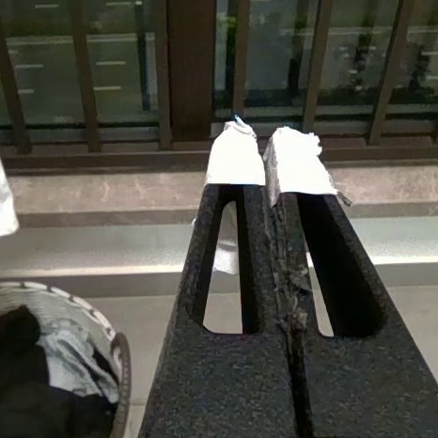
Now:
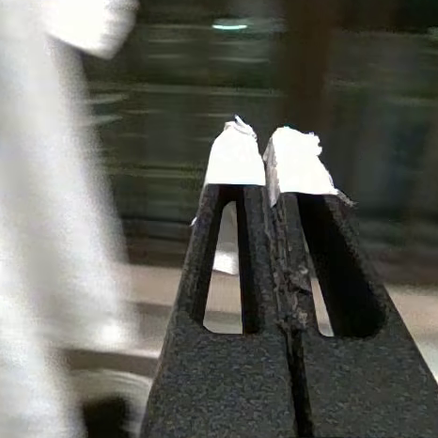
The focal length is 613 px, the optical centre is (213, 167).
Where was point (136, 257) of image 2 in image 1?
[16, 164]
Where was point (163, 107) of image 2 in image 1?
out of view
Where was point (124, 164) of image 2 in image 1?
out of view
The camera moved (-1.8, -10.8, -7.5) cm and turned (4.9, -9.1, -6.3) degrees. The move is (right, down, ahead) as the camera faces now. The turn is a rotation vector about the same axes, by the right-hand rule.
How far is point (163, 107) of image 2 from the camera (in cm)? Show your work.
Match in image 1: out of view, so can't triangulate
Depth ≈ 104.2 cm
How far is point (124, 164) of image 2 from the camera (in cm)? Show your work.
Match in image 1: out of view, so can't triangulate
Depth ≈ 113.5 cm
